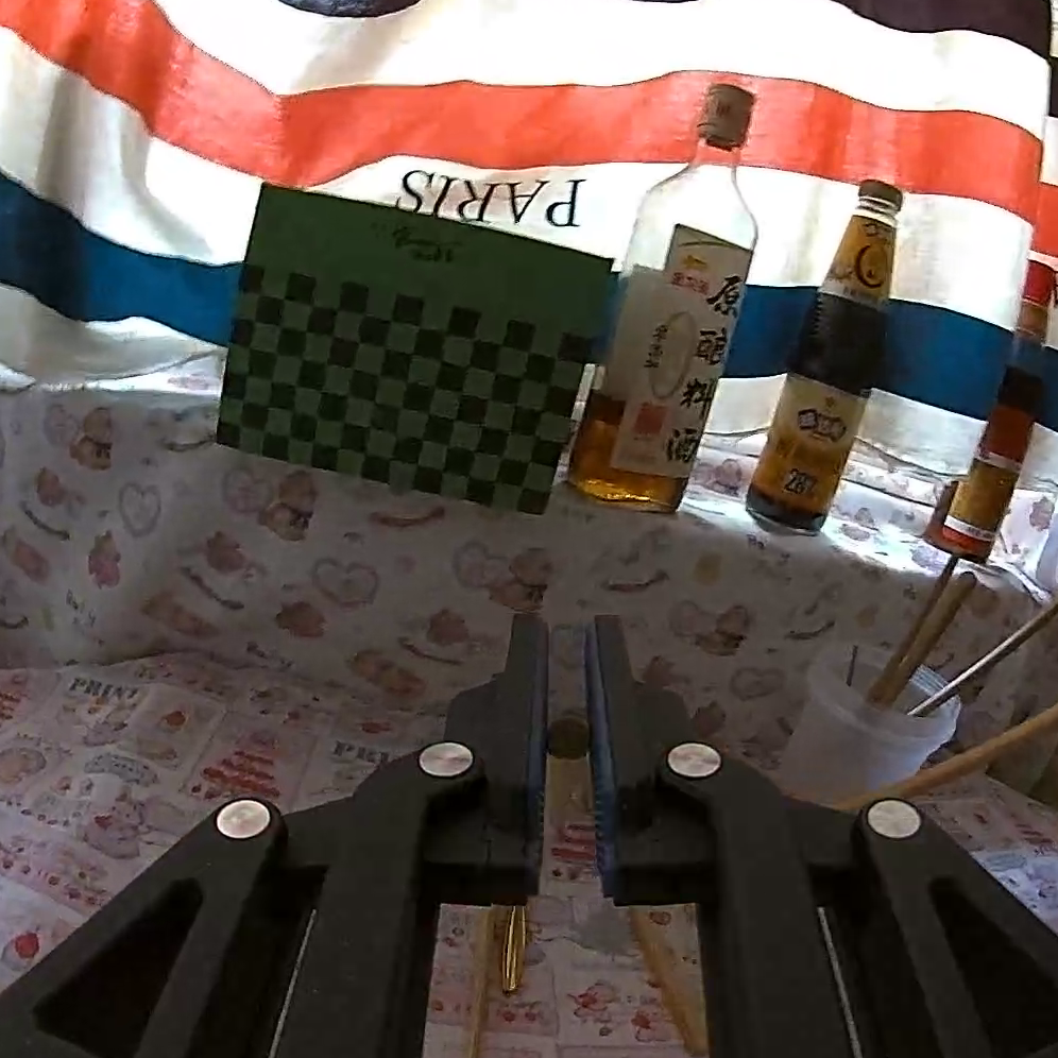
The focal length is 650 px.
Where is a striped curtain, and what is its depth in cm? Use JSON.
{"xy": [350, 21], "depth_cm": 33.4}
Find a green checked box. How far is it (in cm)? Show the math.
Pixel: (413, 361)
Endpoints: (381, 482), (443, 218)
Span in pixels = √((443 - 381)² + (482 - 218)²) = 271 px
True span ≈ 13.1 cm
Distance = focal length × true span / span in pixels = 650 × 13.1 / 271 = 31.4 cm
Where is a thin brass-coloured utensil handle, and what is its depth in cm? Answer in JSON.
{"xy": [513, 950], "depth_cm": 21.4}
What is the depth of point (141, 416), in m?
0.31
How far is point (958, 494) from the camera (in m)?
0.46
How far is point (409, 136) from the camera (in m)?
0.36
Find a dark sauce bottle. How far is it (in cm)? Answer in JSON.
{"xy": [833, 382], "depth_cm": 39.5}
